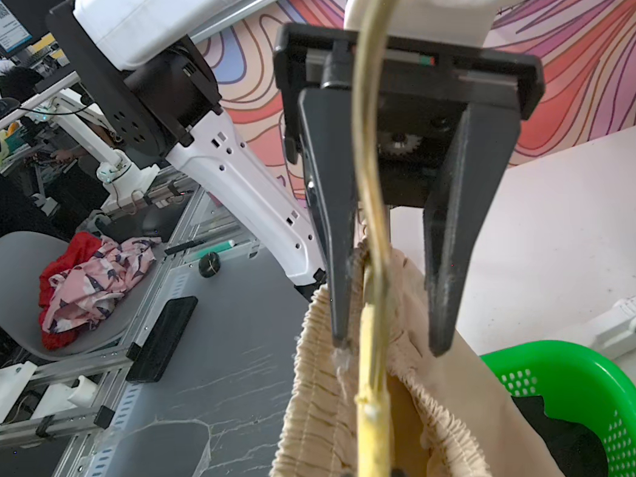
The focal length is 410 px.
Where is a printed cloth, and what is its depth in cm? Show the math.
Position in the image: (90, 287)
Edges: (84, 261), (115, 304)
Size in pixels = √((115 - 84)² + (304 - 261)²) = 53 px
Real size ≈ 13.4 cm
Depth = focal length × real size / size in pixels = 410 × 13.4 / 53 = 103.7 cm
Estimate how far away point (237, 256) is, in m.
0.86
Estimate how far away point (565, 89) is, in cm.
67.2
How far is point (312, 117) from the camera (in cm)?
15.1
